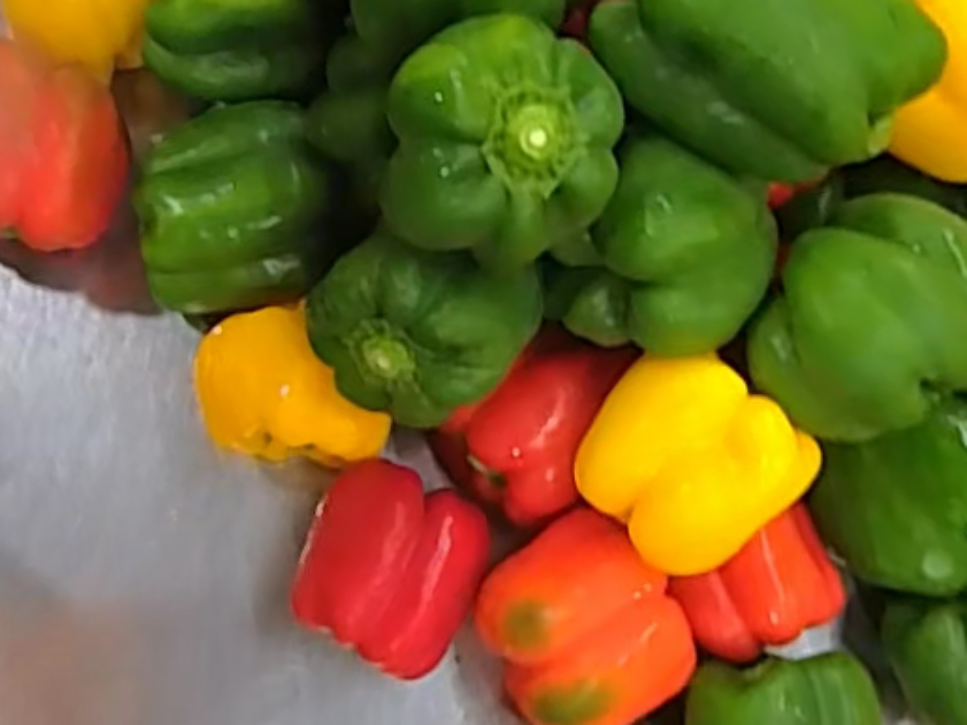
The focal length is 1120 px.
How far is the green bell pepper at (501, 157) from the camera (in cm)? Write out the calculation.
Endpoints: (501, 15), (501, 270)
Actual size ~ 9.8 cm
Size in pixels = 270 - 15 = 255 px
Depth = focal length * actual size / size in pixels = 1120 * 9.8 / 255 = 43.0 cm
